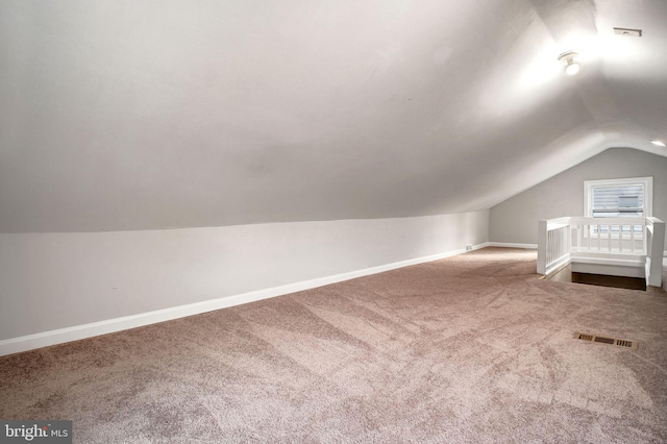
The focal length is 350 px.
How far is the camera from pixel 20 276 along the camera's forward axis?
250cm

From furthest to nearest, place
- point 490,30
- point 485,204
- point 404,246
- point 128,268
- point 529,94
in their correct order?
point 485,204, point 404,246, point 529,94, point 128,268, point 490,30

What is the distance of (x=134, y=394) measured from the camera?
6.19 feet

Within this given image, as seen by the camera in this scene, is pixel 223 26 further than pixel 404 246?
No

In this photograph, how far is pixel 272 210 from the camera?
364 cm

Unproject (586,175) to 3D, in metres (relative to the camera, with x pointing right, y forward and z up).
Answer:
(5.62, 7.82, 1.03)

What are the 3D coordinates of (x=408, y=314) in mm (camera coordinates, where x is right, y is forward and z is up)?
(701, 3311, -868)

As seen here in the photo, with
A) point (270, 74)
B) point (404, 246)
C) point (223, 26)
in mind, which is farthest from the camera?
point (404, 246)

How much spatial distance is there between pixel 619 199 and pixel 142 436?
365 inches

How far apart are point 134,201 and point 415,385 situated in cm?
231

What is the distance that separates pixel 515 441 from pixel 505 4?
2484 millimetres

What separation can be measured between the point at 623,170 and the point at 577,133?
2.78 metres

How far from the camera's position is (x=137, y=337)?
276cm

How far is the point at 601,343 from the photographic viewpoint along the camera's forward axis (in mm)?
2547

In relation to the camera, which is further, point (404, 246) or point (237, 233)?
point (404, 246)

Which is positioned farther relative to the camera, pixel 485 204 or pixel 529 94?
pixel 485 204

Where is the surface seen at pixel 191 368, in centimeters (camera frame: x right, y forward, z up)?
(-89, 220, -92)

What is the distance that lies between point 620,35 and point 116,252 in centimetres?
425

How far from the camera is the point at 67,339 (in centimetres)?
268

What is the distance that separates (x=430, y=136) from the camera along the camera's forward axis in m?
3.57

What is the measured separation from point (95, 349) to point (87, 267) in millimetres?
657

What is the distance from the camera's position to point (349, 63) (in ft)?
7.20

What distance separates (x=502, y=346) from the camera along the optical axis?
2504 millimetres
